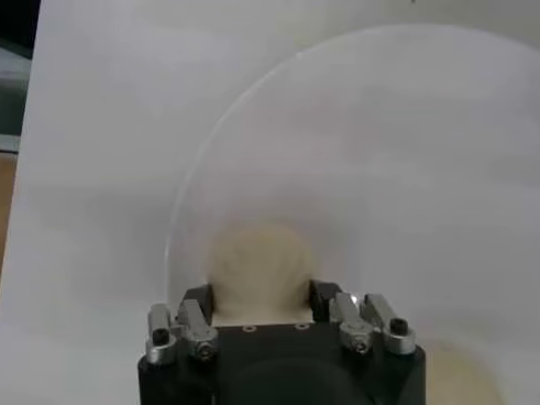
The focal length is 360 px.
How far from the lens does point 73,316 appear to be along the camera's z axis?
241 mm

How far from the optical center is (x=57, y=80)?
246 mm

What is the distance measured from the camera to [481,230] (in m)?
0.256

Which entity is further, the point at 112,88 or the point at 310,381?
the point at 112,88

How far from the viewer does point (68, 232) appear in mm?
243

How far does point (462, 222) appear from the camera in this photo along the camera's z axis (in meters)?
0.255

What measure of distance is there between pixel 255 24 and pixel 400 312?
22.3cm

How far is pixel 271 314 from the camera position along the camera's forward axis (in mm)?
228

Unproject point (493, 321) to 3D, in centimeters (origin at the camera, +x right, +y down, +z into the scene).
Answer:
(15.2, 8.2, 25.6)

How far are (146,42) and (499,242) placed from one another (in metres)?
0.281

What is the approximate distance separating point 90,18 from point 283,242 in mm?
208

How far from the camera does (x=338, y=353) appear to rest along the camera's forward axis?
147 mm

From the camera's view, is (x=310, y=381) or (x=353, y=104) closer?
(x=310, y=381)

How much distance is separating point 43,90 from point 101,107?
0.143 ft

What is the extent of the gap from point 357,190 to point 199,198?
108mm

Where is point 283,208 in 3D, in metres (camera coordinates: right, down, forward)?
(0.008, 0.004, 0.249)

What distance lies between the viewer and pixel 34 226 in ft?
0.792

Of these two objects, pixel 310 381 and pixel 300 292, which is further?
pixel 300 292

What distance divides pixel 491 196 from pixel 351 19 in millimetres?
155

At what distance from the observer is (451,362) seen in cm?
25.2

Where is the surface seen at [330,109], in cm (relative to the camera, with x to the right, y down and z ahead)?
(4.0, -6.2, 24.7)
